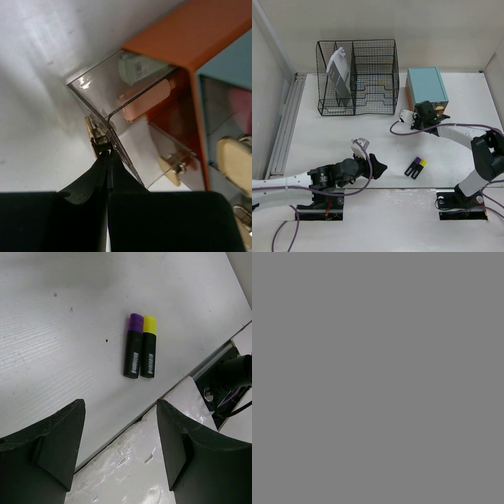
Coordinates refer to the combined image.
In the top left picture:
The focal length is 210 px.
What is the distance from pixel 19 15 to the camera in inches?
4.68

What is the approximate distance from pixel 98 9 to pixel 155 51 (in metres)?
0.05

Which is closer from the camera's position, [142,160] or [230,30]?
[230,30]

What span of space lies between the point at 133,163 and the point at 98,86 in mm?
114

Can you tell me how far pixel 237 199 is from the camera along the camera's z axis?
0.16 meters

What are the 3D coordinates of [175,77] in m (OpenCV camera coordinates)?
(0.029, -0.028, 0.124)

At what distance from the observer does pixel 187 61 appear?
0.11 metres

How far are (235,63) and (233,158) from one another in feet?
0.15

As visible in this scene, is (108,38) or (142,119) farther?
(142,119)

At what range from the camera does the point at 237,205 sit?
162 millimetres

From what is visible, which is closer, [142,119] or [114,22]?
[114,22]

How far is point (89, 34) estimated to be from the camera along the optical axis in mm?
146

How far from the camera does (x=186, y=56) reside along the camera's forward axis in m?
0.12

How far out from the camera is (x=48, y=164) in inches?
6.89

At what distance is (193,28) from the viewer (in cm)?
13.8

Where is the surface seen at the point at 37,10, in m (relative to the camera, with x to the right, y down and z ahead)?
(-0.054, -0.070, 0.123)

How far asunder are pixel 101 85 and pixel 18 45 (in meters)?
0.06

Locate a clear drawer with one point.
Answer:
[122,105]
